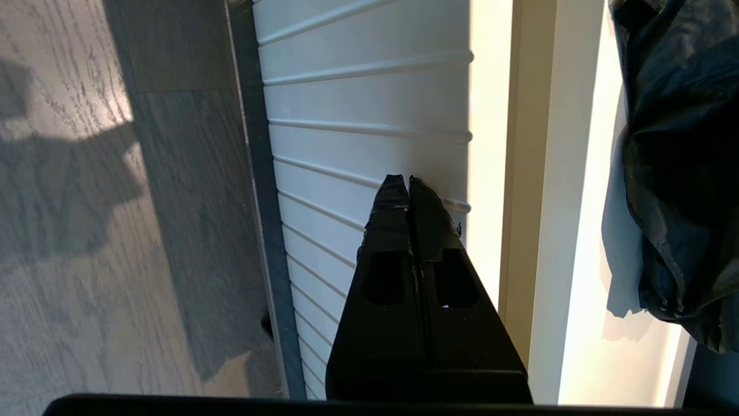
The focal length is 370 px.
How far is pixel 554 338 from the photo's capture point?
18.2 centimetres

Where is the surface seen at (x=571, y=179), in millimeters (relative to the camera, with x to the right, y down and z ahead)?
(86, -13, 159)

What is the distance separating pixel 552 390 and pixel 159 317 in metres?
0.46

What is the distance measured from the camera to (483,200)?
0.12 metres

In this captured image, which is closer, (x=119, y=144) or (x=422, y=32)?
(x=422, y=32)

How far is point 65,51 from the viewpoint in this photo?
36.1cm

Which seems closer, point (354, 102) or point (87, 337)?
point (354, 102)

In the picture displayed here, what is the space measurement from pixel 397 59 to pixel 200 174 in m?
0.40

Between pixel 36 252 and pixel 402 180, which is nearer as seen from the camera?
pixel 402 180

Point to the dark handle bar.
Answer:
(270,212)

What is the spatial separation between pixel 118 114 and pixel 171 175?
0.08 m

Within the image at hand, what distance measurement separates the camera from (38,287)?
38.7 cm

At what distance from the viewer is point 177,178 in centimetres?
44.4

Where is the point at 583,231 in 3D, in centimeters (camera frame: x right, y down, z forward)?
(9.4, 1.0, 16.5)

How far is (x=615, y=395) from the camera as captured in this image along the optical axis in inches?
9.66

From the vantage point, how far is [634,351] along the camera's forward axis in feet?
0.81

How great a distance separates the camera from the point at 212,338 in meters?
0.51

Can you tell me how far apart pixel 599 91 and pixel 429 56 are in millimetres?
77
